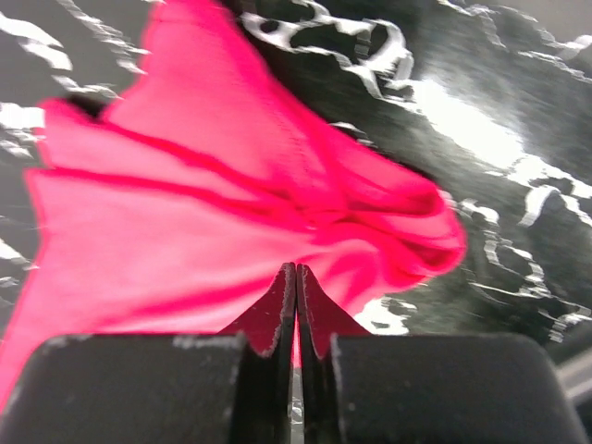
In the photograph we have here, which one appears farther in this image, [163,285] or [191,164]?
[163,285]

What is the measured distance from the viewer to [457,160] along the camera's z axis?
0.596 ft

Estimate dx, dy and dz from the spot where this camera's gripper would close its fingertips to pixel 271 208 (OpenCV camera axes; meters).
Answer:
(-0.014, -0.029, 0.053)

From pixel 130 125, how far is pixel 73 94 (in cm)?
4.4

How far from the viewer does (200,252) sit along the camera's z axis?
22.8 centimetres

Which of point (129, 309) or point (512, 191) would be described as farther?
point (129, 309)

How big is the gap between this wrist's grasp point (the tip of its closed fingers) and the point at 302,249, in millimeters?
56

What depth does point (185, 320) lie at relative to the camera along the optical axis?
25.7 cm

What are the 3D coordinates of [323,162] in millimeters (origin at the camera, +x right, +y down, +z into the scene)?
(12, -33, 186)

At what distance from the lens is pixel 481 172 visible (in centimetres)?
18.2

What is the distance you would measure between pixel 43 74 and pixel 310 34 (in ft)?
0.516

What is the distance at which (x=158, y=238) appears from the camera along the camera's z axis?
0.230m

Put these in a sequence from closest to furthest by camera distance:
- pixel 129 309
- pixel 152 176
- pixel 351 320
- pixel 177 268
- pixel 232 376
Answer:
pixel 232 376, pixel 351 320, pixel 152 176, pixel 177 268, pixel 129 309

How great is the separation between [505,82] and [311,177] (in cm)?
9.9

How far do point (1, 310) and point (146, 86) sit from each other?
11.24 inches

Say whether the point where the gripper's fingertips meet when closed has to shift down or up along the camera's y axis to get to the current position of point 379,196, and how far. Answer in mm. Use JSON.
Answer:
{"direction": "up", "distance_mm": 35}

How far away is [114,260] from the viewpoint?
0.250 m

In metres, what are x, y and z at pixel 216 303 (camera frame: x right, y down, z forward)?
(-0.056, 0.053, 0.246)

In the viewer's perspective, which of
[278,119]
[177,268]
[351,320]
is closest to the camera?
[351,320]

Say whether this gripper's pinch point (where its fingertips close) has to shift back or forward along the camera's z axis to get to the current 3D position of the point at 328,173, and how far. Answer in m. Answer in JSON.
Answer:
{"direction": "forward", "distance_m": 0.039}

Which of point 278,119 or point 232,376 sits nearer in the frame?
point 232,376

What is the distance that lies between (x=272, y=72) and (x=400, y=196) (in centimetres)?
9.0

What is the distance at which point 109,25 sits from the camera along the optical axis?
0.604 feet

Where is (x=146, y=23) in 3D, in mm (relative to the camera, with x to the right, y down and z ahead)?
(-77, -102, 180)

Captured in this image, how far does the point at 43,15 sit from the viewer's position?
0.189 meters

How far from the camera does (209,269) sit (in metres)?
0.234

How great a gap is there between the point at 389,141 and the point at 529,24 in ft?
0.241
